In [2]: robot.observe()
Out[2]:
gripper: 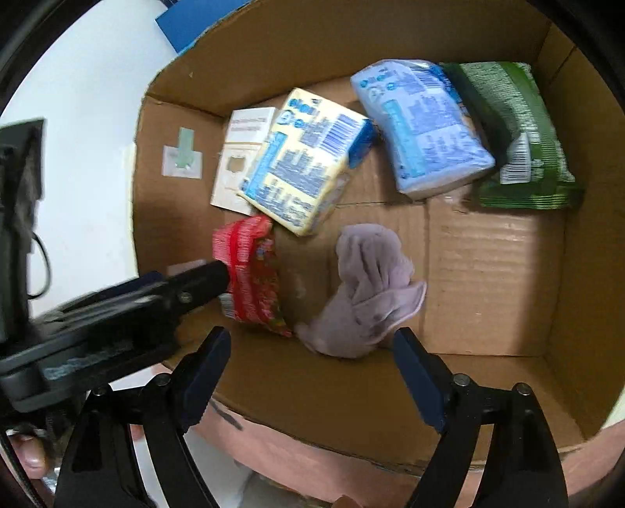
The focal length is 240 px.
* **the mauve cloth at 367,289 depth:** 15.3 cm
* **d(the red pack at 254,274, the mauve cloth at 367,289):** 9.9 cm
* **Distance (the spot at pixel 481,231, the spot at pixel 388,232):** 7.5 cm
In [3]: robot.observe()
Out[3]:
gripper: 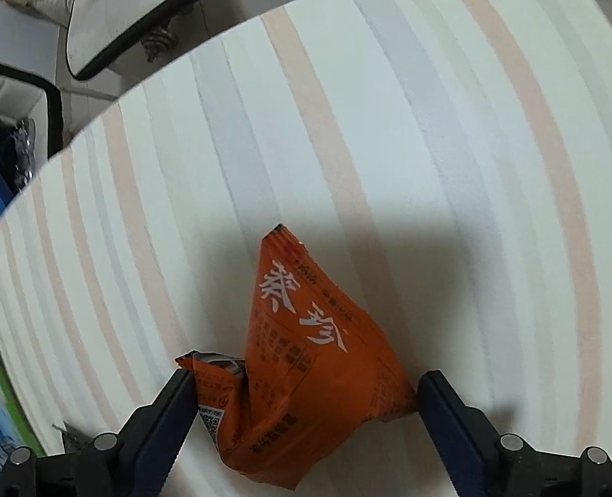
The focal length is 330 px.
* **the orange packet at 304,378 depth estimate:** 7.8 cm
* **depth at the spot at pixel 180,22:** 90.2 cm
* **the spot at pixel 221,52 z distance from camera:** 12.1 cm
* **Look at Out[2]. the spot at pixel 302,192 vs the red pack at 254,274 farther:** the red pack at 254,274
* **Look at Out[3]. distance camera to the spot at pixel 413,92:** 10.5 cm
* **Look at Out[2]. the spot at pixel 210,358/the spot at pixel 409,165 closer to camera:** the spot at pixel 210,358
